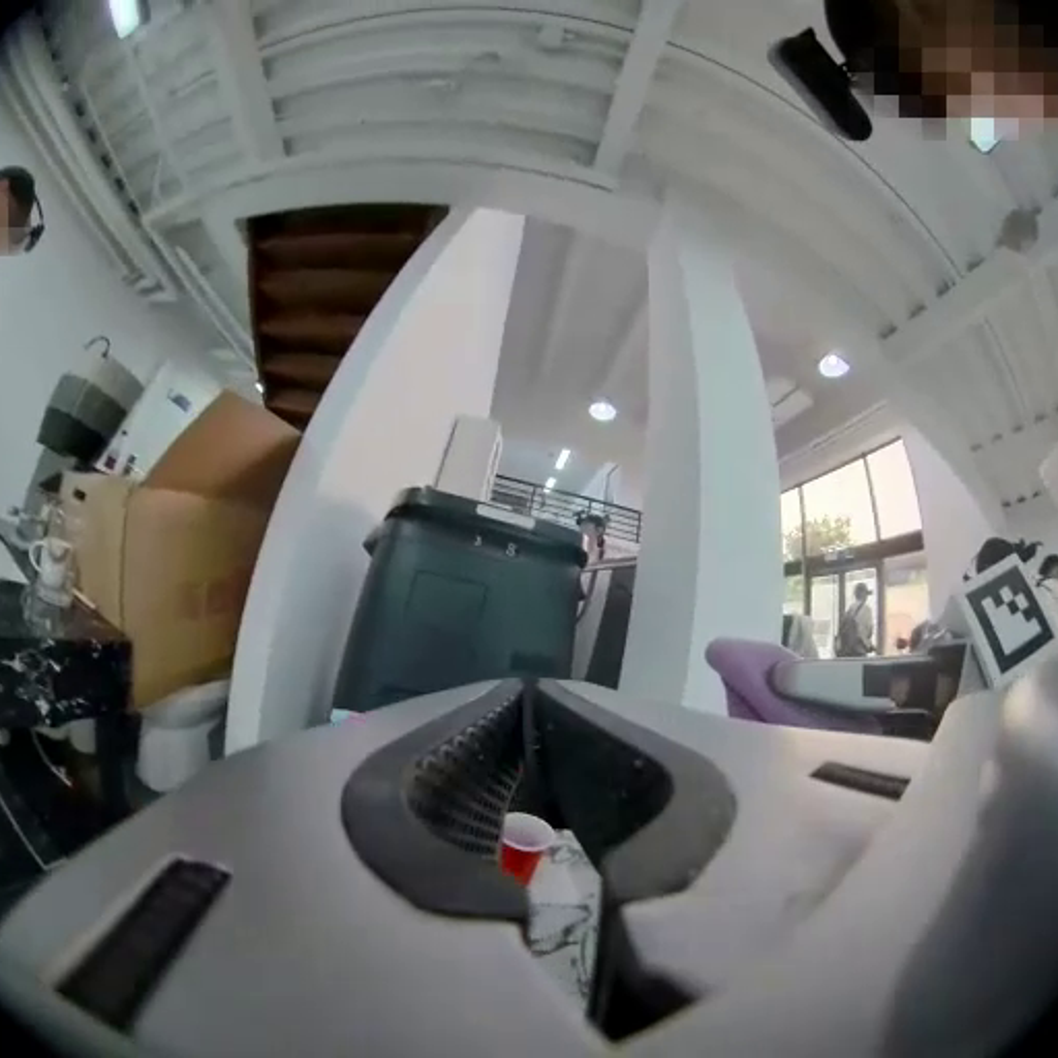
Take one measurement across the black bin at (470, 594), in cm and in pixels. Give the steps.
Real span ≈ 49.8 cm
Edges: (362, 593), (572, 638)
Span in pixels = √((572 − 362)² + (638 − 593)²) = 215 px
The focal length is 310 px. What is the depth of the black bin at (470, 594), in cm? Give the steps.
Distance = focal length × real span / span in pixels = 310 × 49.8 / 215 = 71.8 cm
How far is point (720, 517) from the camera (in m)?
0.49
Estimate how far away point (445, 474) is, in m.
1.75
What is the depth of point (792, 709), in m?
0.14
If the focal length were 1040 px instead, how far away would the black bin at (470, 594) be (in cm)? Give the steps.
Distance = focal length × real span / span in pixels = 1040 × 49.8 / 215 = 240.9 cm
